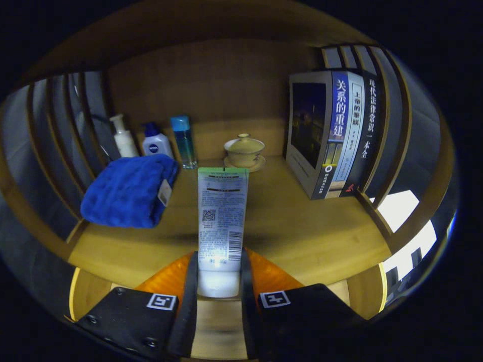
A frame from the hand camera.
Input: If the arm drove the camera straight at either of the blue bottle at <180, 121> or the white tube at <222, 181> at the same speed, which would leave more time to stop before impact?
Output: The blue bottle
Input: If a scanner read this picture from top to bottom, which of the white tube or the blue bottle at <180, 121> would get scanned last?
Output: The white tube
